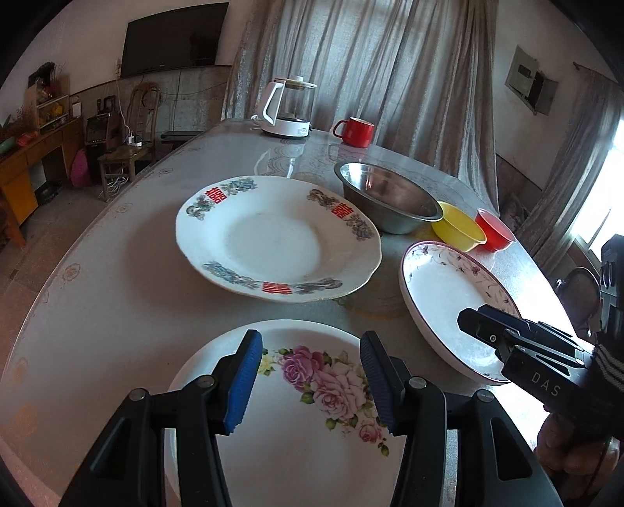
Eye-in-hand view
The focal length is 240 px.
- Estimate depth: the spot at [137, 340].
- 141 mm.
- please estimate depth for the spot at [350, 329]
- 196 mm.
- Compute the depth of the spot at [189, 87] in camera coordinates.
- 1339 mm.
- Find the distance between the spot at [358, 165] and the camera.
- 352 mm.
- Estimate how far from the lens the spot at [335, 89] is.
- 1384 mm.
